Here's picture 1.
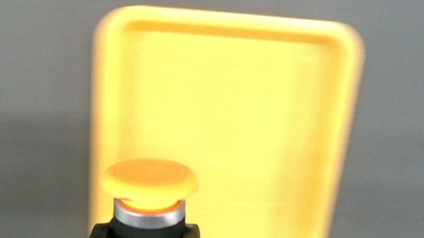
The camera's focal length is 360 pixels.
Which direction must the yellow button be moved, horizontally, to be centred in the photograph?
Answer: right
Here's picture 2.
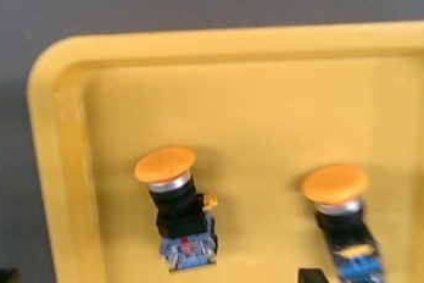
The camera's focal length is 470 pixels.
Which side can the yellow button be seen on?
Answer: right
